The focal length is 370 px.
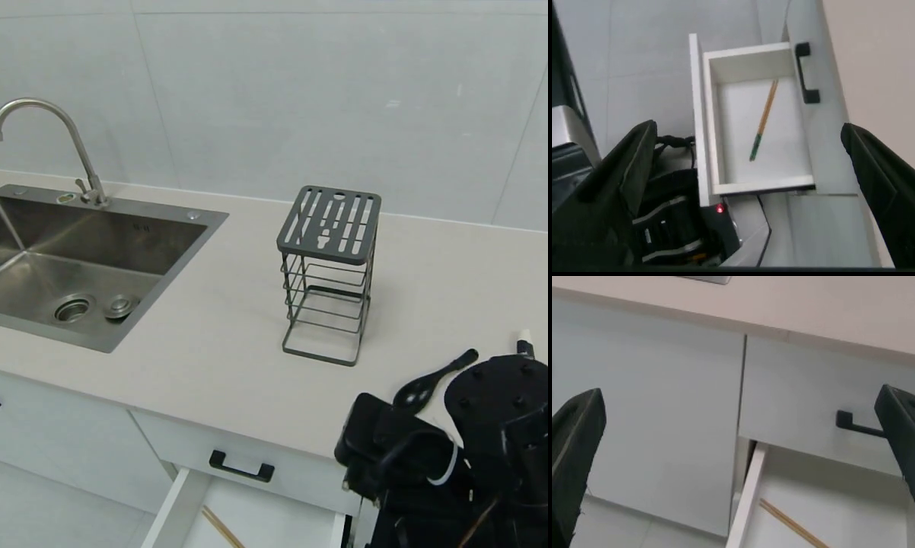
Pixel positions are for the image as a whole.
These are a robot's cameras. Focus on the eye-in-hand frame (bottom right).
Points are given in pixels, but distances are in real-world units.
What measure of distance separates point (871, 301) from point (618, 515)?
890 mm

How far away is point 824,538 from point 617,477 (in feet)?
1.543

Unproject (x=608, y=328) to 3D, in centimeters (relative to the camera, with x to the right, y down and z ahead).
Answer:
(-16.9, -11.2, 49.0)

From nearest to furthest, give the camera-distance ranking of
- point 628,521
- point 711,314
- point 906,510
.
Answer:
1. point 711,314
2. point 906,510
3. point 628,521

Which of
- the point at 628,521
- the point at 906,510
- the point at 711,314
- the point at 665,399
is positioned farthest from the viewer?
the point at 628,521

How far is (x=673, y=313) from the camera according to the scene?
0.430 metres

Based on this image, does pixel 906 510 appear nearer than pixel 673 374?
No

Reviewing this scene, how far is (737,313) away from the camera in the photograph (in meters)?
0.423

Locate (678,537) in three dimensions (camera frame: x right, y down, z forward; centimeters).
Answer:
(-15.7, 35.1, 103.0)

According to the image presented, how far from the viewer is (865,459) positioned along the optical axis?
0.568 m

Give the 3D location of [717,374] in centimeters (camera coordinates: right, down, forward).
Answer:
(-2.3, -5.2, 50.6)

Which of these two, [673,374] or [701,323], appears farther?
[673,374]

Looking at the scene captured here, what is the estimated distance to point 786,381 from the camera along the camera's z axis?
489mm

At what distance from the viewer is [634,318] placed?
462 mm

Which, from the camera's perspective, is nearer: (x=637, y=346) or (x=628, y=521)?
(x=637, y=346)

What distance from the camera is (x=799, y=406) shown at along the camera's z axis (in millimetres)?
518

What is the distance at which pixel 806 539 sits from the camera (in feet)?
2.255

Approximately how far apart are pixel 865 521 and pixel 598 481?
0.610 meters

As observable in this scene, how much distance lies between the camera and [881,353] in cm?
40.5

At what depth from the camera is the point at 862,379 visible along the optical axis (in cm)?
45.4

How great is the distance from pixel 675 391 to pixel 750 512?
22.6 centimetres

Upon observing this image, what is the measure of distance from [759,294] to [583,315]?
23.3 centimetres

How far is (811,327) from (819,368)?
0.060m
